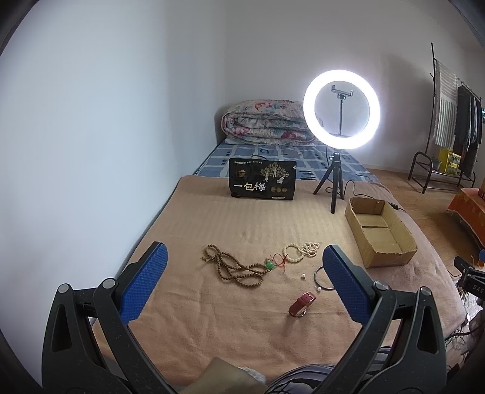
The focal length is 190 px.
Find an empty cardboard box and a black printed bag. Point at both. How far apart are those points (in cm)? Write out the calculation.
Empty cardboard box: pixel (380, 230), depth ≈ 47.7 cm
Black printed bag: pixel (262, 183), depth ≈ 65.5 cm
Difference in the image plane ≈ 41.0 cm
Depth difference = 65.5 - 47.7 = 17.8 cm
Total distance = sqrt(difference in the image plane^2 + depth difference^2) = sqrt(41.0^2 + 17.8^2) = 44.7 cm
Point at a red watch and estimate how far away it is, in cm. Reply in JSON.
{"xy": [302, 303], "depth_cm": 27.7}
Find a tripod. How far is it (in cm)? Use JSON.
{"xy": [341, 109], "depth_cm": 49.0}
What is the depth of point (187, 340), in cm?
25.1
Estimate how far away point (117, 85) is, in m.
0.330
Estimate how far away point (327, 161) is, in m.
1.062
